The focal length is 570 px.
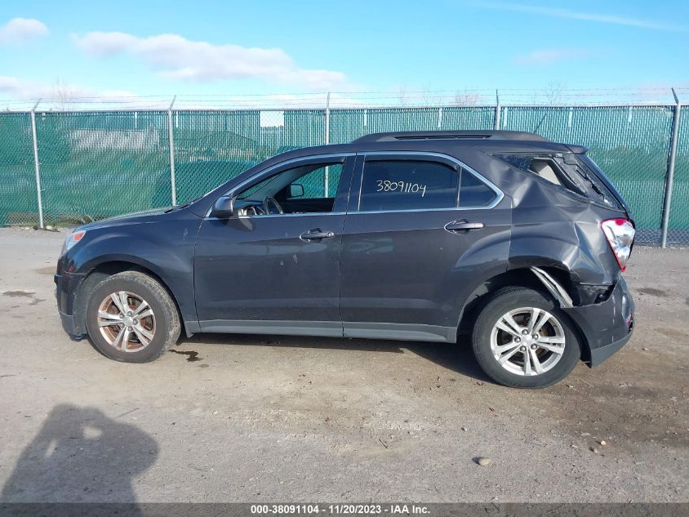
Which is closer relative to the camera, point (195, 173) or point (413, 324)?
point (413, 324)

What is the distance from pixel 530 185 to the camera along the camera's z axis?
423 centimetres

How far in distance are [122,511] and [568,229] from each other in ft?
10.9

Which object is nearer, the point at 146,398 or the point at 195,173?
the point at 146,398

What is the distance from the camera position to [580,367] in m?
4.82

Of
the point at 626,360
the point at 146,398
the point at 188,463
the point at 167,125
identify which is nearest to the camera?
the point at 188,463

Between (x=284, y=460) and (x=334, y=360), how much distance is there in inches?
64.2

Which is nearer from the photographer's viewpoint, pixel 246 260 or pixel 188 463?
pixel 188 463

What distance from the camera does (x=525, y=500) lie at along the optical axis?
118 inches

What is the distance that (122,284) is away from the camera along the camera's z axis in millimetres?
4764

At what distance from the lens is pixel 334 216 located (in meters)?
4.48

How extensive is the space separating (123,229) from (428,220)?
2.55 meters

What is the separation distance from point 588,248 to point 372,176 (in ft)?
5.53

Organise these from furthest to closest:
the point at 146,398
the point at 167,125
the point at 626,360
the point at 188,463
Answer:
the point at 167,125 → the point at 626,360 → the point at 146,398 → the point at 188,463

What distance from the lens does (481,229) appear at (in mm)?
4188

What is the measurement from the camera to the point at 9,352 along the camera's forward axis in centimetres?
515

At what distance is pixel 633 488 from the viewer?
311cm

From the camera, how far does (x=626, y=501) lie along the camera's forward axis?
299 centimetres

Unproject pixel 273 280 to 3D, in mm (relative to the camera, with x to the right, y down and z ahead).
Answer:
(-566, 177, 4554)

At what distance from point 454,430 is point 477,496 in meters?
0.72

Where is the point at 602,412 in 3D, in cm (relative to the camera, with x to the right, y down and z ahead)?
(182, 109, 401)

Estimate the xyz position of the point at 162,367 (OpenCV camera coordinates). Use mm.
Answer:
(-1550, 922, 4827)

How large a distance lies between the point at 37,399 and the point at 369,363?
2583 mm
